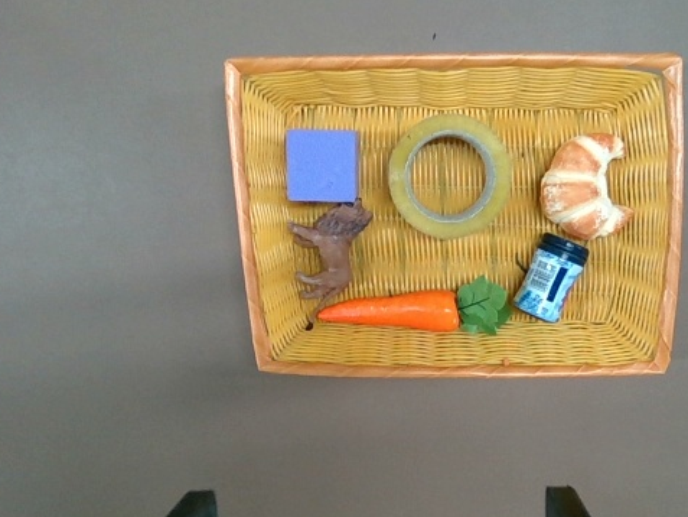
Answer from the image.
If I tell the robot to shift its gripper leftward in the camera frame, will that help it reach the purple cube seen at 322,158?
yes

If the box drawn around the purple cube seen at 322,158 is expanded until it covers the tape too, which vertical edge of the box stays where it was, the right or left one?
left

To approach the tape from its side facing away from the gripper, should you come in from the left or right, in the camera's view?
right

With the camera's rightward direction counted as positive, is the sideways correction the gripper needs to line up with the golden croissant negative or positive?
positive

